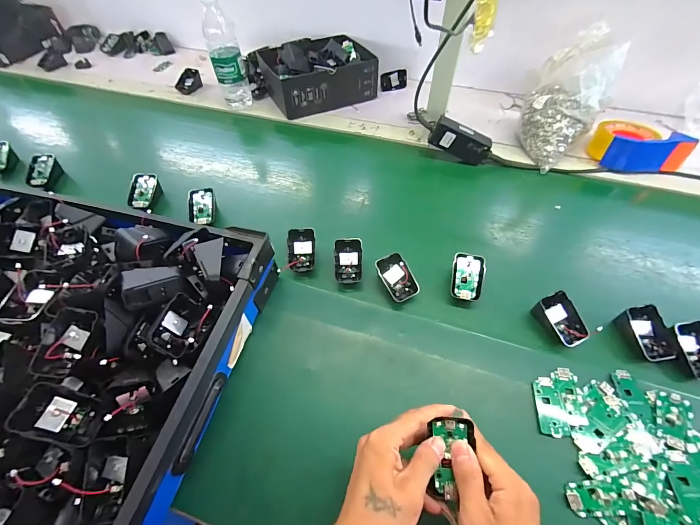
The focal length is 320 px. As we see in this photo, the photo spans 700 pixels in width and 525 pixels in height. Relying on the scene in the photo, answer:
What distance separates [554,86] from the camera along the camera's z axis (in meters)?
0.66

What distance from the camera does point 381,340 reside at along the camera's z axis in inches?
17.23

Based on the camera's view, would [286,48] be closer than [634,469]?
No

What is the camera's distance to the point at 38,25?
1028mm

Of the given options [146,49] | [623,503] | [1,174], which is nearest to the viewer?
[623,503]

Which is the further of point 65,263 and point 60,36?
point 60,36

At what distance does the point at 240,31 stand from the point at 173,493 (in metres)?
1.17

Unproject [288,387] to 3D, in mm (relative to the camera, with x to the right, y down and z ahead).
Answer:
(-78, 157, 410)

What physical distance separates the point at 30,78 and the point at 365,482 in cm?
139.8

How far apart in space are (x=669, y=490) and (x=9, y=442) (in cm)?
67.5

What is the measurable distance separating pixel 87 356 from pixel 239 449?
18.8 cm

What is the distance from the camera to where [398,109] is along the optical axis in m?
0.86

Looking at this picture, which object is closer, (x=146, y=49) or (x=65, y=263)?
(x=65, y=263)

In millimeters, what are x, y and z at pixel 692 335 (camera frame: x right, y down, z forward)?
(443, 94, 421)

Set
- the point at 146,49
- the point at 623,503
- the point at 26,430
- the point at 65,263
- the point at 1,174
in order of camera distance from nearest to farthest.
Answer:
the point at 26,430 → the point at 623,503 → the point at 65,263 → the point at 1,174 → the point at 146,49

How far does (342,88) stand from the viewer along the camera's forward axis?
75.5cm

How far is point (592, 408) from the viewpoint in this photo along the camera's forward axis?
387 mm

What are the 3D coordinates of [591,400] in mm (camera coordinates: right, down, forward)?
(291, 166, 392)

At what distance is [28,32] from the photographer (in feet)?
3.33

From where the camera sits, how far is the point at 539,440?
1.224ft

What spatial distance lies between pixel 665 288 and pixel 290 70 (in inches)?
32.32

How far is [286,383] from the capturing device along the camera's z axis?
1.352 ft

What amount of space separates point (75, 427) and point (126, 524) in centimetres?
10.8
